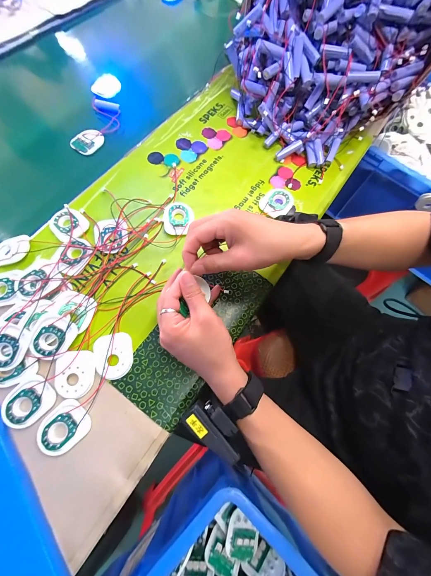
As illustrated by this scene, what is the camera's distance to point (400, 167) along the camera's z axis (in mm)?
539

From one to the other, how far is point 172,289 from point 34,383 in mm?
212

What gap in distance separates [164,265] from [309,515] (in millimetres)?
342

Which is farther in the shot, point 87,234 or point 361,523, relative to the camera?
point 87,234

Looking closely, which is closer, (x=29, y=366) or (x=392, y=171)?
(x=29, y=366)

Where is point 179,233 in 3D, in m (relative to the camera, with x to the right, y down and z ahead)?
(-0.058, -0.087, 0.376)

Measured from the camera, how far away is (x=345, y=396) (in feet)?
1.243

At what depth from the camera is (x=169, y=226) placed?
0.378m

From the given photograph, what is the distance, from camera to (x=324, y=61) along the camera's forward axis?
0.390 meters

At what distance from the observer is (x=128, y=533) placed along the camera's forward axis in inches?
34.36

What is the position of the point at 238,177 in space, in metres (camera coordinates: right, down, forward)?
(0.042, -0.202, 0.430)

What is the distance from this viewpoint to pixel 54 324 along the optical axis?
0.302 metres

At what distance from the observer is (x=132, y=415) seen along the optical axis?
0.298 m

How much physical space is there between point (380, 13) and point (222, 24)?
0.563 m

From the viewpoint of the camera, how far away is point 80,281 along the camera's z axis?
1.130 feet

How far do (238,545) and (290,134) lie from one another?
65.7 cm

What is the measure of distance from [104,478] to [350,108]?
67.1 cm

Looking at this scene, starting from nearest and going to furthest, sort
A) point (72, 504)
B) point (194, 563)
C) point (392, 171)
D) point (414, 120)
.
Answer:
point (72, 504)
point (194, 563)
point (392, 171)
point (414, 120)

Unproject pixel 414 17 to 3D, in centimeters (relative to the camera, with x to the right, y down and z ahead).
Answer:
(30.1, -40.8, 35.6)

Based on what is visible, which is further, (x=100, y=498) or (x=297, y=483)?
(x=100, y=498)

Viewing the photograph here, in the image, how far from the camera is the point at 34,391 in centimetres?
29.1

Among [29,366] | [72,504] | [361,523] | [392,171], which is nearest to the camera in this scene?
[361,523]
